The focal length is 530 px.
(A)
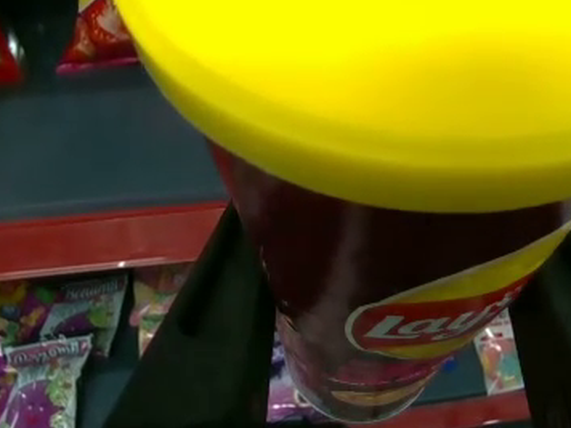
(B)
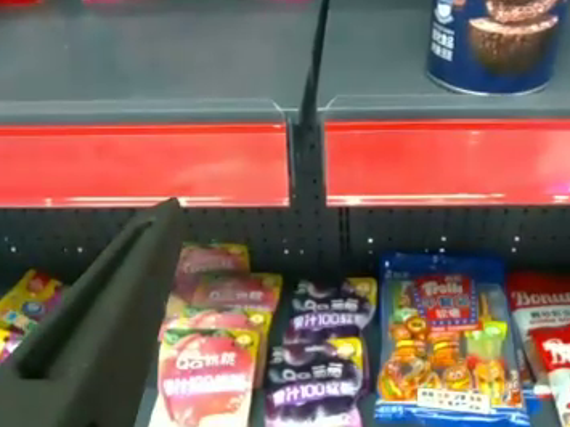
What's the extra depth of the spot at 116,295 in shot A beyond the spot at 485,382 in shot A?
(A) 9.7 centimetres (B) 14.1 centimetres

B

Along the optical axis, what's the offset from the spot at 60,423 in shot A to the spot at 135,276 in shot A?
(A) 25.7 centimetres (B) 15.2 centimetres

B

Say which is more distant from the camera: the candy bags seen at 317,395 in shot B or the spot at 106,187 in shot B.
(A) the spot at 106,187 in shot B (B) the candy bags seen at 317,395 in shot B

B

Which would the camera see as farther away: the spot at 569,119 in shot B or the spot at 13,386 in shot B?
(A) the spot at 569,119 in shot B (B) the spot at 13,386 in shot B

A

